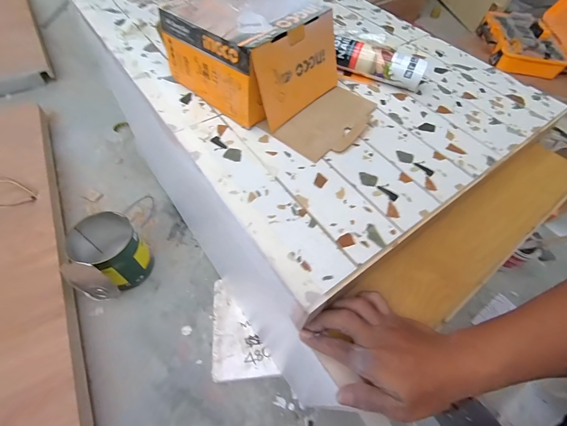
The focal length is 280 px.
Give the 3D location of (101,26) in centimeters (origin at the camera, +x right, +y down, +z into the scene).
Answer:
(-35.9, -36.7, 55.8)

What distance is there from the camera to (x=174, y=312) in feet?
2.847

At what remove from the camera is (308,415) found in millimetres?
750

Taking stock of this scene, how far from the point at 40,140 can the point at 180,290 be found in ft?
2.765

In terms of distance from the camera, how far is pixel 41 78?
138.0cm

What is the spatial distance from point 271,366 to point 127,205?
0.766m

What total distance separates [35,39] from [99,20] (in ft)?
4.724

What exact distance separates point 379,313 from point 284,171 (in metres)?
0.210

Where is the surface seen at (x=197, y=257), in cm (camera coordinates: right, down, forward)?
(-29.2, 15.2, 96.2)

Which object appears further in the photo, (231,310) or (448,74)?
(231,310)

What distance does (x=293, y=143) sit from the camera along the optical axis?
0.403m

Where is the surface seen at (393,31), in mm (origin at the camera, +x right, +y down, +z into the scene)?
(245, -405, 632)

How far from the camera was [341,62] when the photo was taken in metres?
0.495

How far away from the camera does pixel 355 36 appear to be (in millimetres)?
600

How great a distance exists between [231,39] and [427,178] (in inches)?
12.21

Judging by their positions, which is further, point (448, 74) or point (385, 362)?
point (448, 74)

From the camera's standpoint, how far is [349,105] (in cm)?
45.5

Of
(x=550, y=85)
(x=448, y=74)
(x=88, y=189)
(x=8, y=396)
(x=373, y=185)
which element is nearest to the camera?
(x=373, y=185)

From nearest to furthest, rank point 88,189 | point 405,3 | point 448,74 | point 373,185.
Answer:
point 373,185 → point 448,74 → point 88,189 → point 405,3

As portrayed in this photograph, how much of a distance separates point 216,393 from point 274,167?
695mm

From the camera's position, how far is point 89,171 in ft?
3.642

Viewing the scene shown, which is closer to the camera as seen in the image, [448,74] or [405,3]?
[448,74]

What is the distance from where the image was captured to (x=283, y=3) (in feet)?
1.335
